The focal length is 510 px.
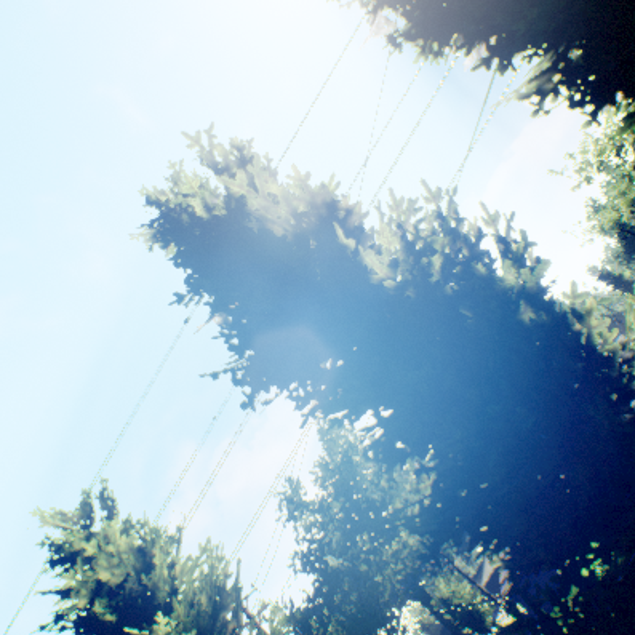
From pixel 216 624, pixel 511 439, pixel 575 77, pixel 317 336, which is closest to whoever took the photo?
pixel 511 439

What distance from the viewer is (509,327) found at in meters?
5.25

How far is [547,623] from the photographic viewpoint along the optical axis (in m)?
4.41

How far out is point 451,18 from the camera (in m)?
7.83

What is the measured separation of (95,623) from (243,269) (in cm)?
544

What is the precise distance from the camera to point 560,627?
4489mm

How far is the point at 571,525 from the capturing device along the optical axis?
549 centimetres

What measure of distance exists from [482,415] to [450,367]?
99 cm

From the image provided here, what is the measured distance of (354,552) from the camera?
246ft

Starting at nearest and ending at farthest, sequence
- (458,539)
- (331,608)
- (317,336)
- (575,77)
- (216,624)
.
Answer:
1. (458,539)
2. (317,336)
3. (575,77)
4. (216,624)
5. (331,608)

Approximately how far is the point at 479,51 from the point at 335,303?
204 inches

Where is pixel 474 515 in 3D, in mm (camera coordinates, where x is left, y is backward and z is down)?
(-1653, -5784, 2077)

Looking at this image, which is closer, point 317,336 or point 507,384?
point 507,384

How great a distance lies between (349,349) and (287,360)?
0.88 m

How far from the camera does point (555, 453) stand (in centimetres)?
519

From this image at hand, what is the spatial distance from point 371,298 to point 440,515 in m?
2.49

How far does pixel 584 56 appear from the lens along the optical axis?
6.94 metres

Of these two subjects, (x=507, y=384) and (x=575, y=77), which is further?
(x=575, y=77)

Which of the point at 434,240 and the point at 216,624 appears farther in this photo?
the point at 216,624

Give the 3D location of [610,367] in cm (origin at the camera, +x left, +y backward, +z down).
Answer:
(-297, -548, 47)

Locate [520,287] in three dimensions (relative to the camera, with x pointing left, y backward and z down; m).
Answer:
(-2.26, -5.86, -0.38)

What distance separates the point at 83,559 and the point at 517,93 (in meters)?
9.98

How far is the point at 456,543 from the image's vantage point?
19.4 feet
